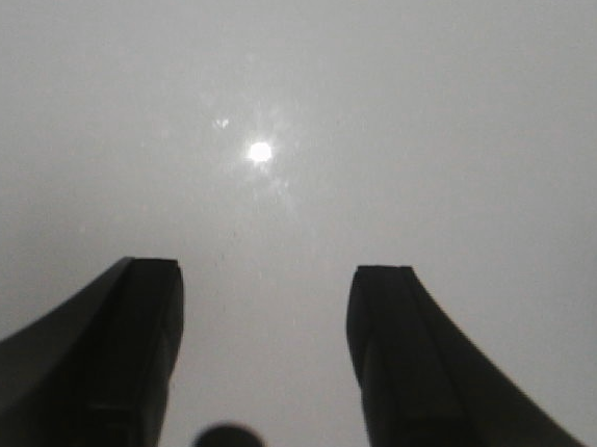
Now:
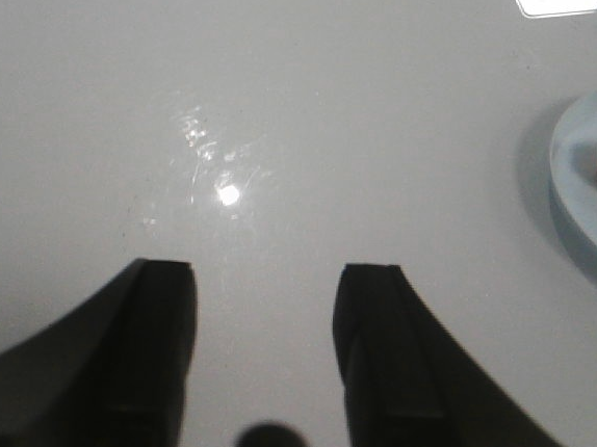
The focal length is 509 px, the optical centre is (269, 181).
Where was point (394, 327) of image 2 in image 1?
on the gripper
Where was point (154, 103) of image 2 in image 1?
[173, 215]
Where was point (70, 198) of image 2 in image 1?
hidden
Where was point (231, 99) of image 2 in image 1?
[263, 206]
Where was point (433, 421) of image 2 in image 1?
on the gripper
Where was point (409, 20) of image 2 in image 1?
[479, 79]
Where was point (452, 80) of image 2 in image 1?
[541, 169]
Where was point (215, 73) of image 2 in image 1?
[242, 169]
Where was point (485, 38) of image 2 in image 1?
[580, 103]
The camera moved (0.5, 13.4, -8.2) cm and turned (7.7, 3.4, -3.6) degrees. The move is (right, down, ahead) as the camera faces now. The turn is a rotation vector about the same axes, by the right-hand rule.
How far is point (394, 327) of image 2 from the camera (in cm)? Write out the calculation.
In image 1: it moves with the camera, so can't triangulate
Depth by eye ≈ 9.2 cm
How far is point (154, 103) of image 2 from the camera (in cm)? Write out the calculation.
In image 1: (173, 215)
Lens distortion: small
Corrected for the turn = (173, 215) rotated by (-7.7, -3.4, 3.6) degrees = (135, 278)
Parallax in y = 278 - 103 = 175 px
Pixels from centre = 278 - 181 = 97 px
Depth = (focal length × move down - pixels from centre × move ahead) / parallax = (509 × 13.4 - 97 × (-8.2)) / 175 = (6820.6 - (-795.4)) / 175 = 7616 / 175 = 43.5 cm
